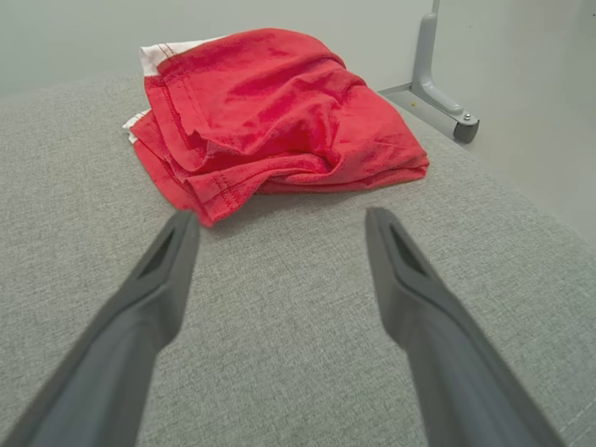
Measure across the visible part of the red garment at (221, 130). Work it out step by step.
Physical span ≈ 18.4 cm
Edges: (135, 150), (377, 95)
Span in pixels = √((377 - 135)² + (150 - 95)²) = 248 px
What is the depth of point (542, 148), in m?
1.003
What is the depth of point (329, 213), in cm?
25.5
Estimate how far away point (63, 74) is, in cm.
71.5
